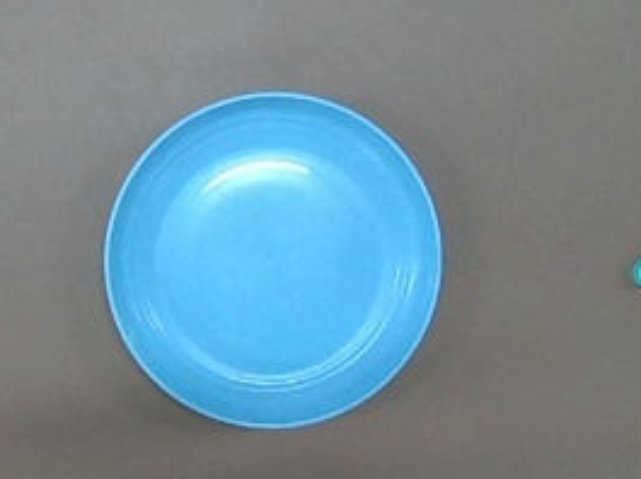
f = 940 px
> Camera-to-point at (441, 276) range?
A. 330 mm
B. 593 mm
C. 184 mm
B
> Straight-line distance, the point at (342, 431) to the point at (409, 37)?
A. 479 mm
B. 243 mm
C. 342 mm
B
> Where along the depth axis is the point at (458, 402), counting from the camera?
A. 599 mm
B. 1286 mm
C. 409 mm
D. 878 mm
A
> 1000 mm — is the point at (122, 293) closer than that to the camera?
A. No
B. Yes
B
> Say whether the point at (409, 37) is located less than 300 mm from the camera that shot this.
A. No
B. Yes
A
> Depth estimate for the point at (163, 13), please.
A. 557 mm
B. 341 mm
C. 1490 mm
D. 911 mm
A
